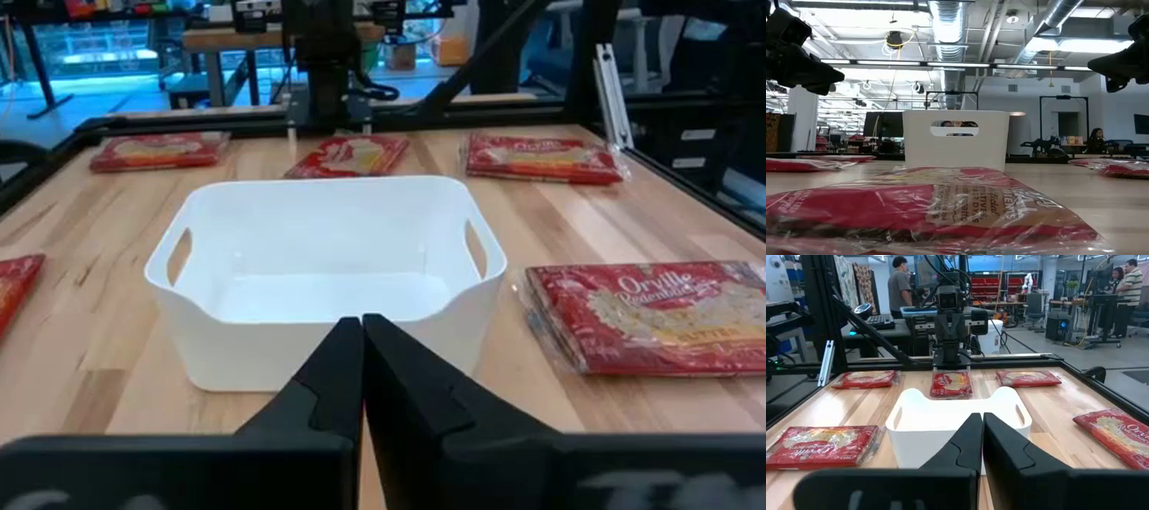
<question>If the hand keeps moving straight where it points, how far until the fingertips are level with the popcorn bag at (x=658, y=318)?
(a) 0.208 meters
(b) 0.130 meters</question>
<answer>(a)</answer>
